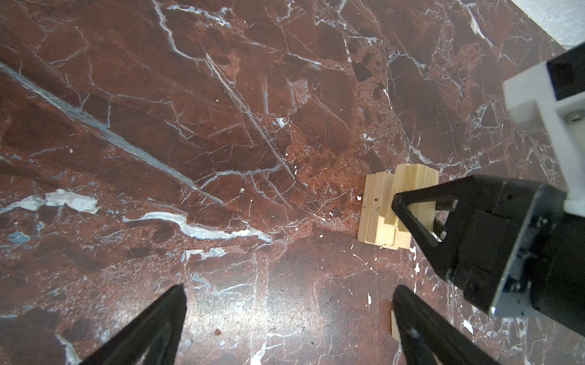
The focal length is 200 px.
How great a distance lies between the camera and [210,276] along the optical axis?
0.188m

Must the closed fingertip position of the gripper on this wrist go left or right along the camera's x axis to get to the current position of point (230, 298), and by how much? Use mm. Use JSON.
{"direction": "left", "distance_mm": 56}

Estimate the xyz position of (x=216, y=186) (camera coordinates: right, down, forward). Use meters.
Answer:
(-0.071, 0.004, 0.193)

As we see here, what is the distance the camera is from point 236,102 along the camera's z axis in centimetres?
20.4

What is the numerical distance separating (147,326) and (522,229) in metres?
0.160

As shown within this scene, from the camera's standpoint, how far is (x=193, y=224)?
185 mm

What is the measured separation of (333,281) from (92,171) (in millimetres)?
243

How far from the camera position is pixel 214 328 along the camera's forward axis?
186mm

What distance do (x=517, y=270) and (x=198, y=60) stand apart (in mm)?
267

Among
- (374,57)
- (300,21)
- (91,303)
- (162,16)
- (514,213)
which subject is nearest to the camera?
(514,213)

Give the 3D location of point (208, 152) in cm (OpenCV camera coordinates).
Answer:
(-7.8, -2.6, 19.3)

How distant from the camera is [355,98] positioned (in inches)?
10.02

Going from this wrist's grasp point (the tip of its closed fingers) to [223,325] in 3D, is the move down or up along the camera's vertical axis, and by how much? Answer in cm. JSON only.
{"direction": "down", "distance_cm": 7.2}

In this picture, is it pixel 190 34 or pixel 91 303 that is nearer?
pixel 91 303

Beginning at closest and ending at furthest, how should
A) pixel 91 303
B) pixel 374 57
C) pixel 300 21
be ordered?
pixel 91 303 < pixel 300 21 < pixel 374 57

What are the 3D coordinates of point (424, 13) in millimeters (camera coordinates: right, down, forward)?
(200, -237, 307)

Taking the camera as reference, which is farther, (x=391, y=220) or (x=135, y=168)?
(x=391, y=220)

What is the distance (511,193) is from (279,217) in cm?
16.7

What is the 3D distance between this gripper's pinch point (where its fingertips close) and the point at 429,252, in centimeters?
11.1

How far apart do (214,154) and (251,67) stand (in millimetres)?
93

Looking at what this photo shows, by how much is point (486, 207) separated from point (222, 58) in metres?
0.233

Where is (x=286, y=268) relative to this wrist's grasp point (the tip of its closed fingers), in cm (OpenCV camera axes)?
(-0.5, 3.3, 11.9)

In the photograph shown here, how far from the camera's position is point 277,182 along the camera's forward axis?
21.5 cm

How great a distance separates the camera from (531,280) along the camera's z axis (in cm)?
10.6

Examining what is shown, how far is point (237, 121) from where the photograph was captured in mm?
204

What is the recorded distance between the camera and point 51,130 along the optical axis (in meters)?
0.155
